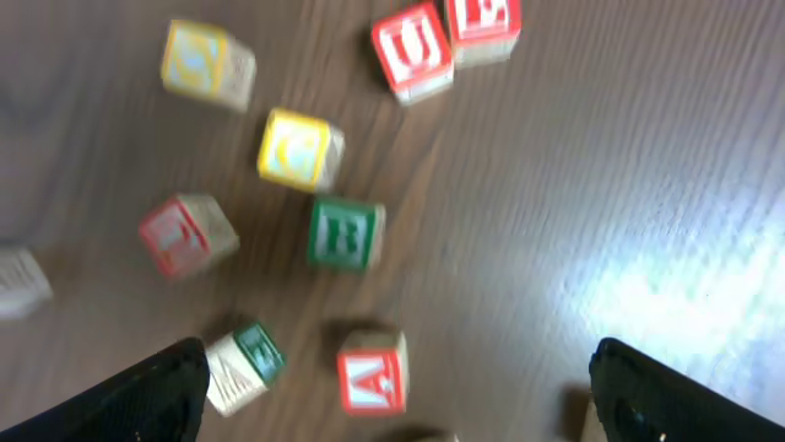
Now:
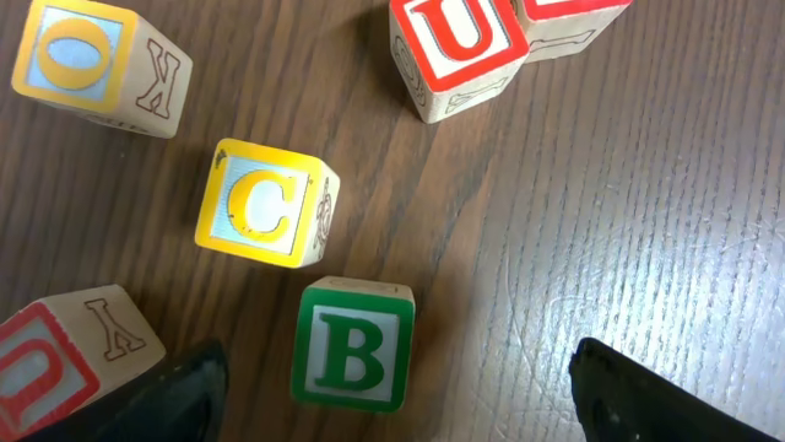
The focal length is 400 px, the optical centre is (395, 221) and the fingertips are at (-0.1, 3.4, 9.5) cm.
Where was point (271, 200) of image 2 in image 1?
[301, 149]
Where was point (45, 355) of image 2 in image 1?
[181, 228]
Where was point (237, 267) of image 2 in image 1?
[279, 195]
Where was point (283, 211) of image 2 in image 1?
[307, 155]
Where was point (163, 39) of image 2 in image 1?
[239, 46]
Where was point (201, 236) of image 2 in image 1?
[260, 170]
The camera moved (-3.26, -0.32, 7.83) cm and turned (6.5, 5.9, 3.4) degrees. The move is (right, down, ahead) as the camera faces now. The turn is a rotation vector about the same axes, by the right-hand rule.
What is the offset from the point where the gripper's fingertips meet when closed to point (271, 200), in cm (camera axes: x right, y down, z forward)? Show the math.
Match in image 1: (301, 149)
Lens distortion: small, but the parallax is too slight for a reliable depth
Depth ≈ 10.6 cm
Right of the camera = (x - centre x) · depth / focal length = (271 - 395) · 10.6 / 400 = -3.3 cm
Down from the camera = (y - centre y) · depth / focal length = (200 - 221) · 10.6 / 400 = -0.6 cm
From the fingertips = (right, down, depth) - fingertips = (-3.3, -0.6, 10.6) - (-0.1, 3.4, 9.5) = (-3.2, -4.0, 1.1) cm
Between the fingers? no
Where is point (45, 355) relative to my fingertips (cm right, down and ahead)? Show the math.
Match in image 1: (181, 228)
Lens distortion: small
With the camera's turn undone = (181, 228) rotated by (-6.5, -5.9, -3.4) degrees = (124, 291)
Shift in x = 124 - 45 = 79 px
Pixels from centre = 124 - 395 = -271 px
Depth = (focal length · move right - pixels from centre · move ahead) / shift = (400 · (-3.26) - (-271) · 7.83) / 79 = (-1304 - (-2121.93)) / 79 = 817.93 / 79 = 10.4 cm
Right of the camera = (x - centre x) · depth / focal length = (45 - 395) · 10.4 / 400 = -9.1 cm
Down from the camera = (y - centre y) · depth / focal length = (355 - 221) · 10.4 / 400 = 3.5 cm
From the fingertips = (right, down, depth) - fingertips = (-9.1, 3.5, 10.4) - (-0.1, 3.4, 9.5) = (-9.0, 0.1, 0.9) cm
Between the fingers? no
